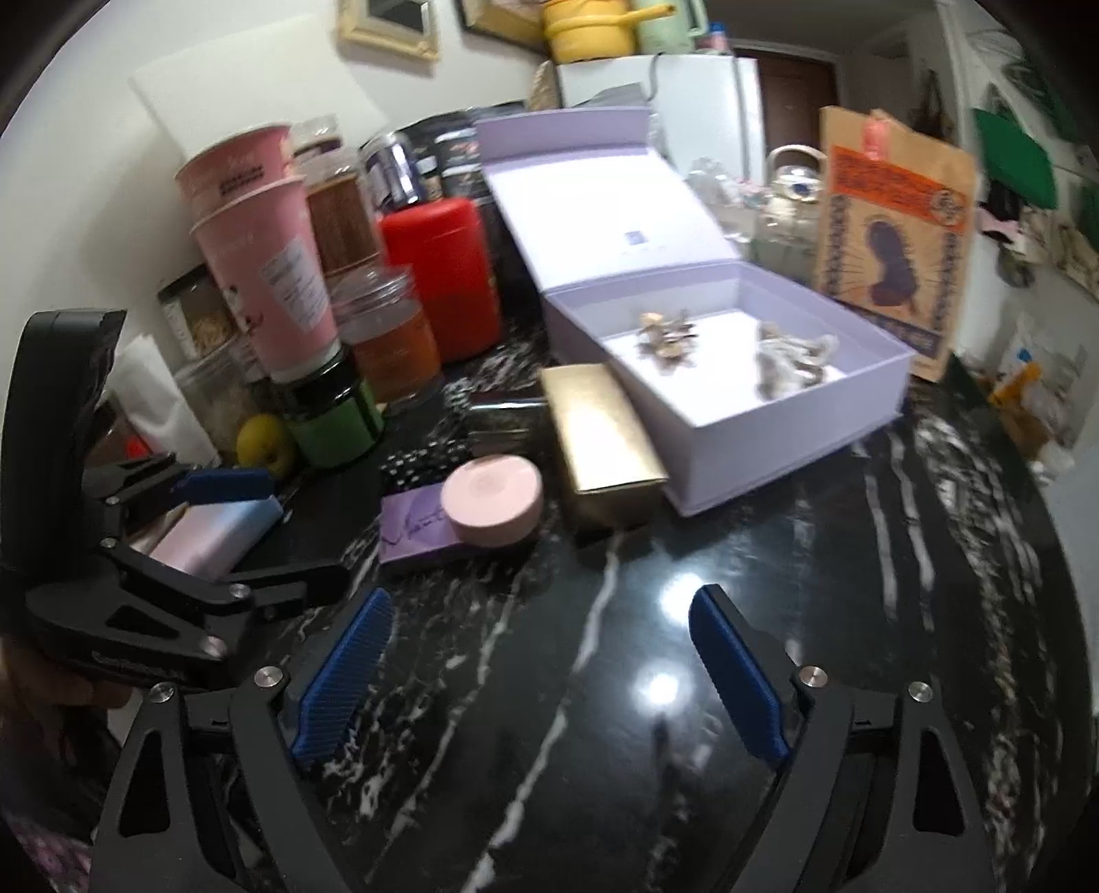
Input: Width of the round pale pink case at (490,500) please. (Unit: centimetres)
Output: 5.0
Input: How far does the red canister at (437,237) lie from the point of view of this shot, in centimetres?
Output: 31.7
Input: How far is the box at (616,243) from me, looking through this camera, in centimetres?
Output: 36.4
